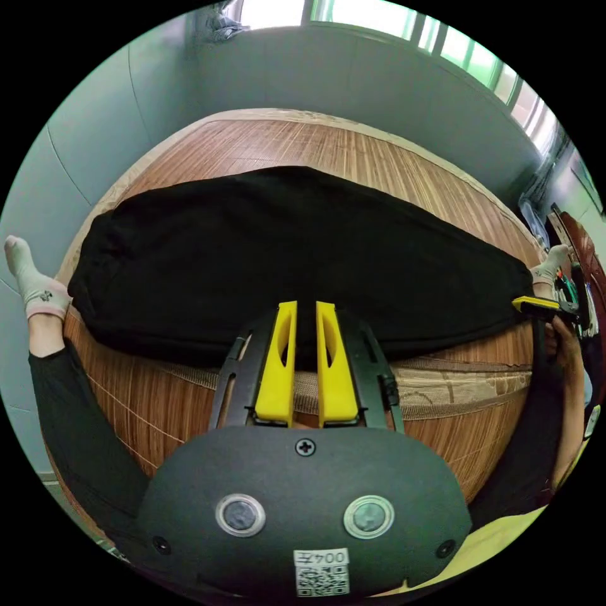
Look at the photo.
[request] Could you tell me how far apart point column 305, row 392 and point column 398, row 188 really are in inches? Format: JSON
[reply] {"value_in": 18.5}
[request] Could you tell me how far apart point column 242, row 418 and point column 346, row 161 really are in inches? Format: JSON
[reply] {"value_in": 20.6}
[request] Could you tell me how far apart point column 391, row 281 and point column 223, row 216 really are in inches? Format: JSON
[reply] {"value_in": 9.9}
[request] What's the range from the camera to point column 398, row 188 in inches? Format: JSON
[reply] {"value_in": 13.3}
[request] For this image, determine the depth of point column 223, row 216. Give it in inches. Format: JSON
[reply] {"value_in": 8.8}
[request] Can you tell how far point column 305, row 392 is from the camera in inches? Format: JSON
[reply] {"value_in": 7.0}
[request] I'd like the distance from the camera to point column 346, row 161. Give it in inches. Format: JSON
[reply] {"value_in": 13.9}
